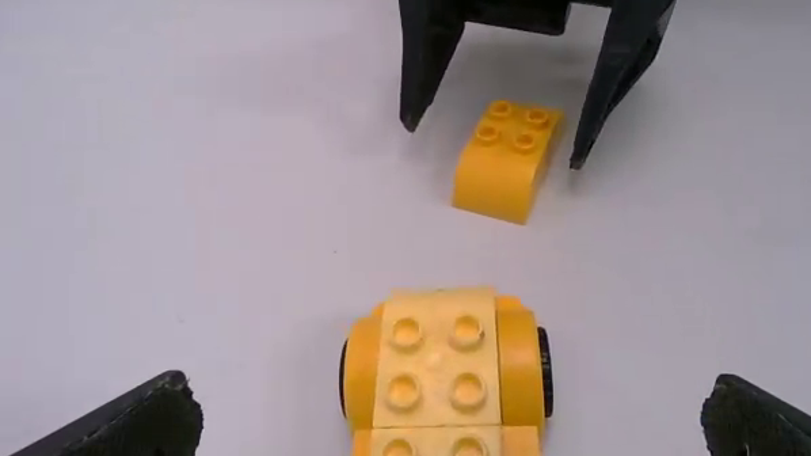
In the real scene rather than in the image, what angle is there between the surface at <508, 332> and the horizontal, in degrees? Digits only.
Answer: 15
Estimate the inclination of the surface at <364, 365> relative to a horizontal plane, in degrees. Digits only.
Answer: 24
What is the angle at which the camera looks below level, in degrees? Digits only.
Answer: 50
